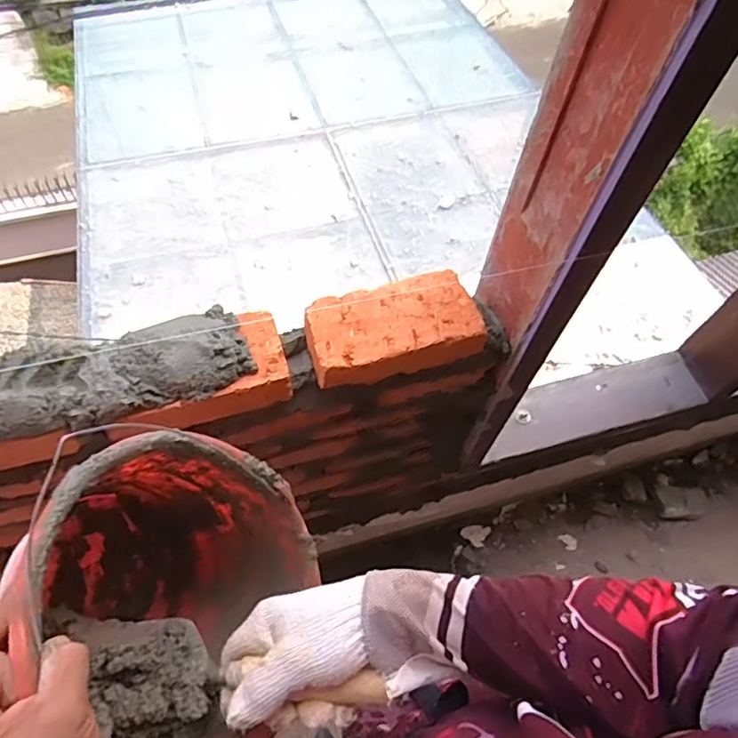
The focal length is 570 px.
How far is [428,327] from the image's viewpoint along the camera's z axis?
2.135 ft

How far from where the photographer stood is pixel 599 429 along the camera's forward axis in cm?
120.8

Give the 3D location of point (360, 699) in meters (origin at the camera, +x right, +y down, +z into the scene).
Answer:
(-0.006, 0.234, 0.401)

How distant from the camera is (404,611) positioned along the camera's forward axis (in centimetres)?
39.4

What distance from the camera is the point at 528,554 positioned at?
146.3 centimetres

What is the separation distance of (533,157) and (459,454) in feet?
1.902

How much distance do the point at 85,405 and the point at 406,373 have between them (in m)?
0.348

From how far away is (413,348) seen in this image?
635 millimetres

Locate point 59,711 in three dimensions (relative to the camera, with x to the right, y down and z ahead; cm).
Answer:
(-16.3, 18.1, 29.8)

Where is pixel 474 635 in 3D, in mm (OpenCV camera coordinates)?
(71, 180, 382)

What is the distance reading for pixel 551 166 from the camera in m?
0.532

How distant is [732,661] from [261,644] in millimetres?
296

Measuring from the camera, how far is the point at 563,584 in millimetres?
388

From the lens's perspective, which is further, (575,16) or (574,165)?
(574,165)

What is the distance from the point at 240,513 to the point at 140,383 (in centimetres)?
17.6

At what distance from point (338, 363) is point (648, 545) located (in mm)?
1264

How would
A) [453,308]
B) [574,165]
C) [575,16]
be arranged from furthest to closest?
[453,308] > [574,165] > [575,16]

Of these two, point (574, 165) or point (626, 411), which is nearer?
point (574, 165)

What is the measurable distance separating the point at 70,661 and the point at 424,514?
38.18 inches

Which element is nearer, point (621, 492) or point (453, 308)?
point (453, 308)

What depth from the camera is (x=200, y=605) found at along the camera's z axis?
540 mm

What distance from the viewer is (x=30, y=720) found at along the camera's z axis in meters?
0.292

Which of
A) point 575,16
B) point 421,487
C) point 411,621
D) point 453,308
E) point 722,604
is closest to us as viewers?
point 722,604
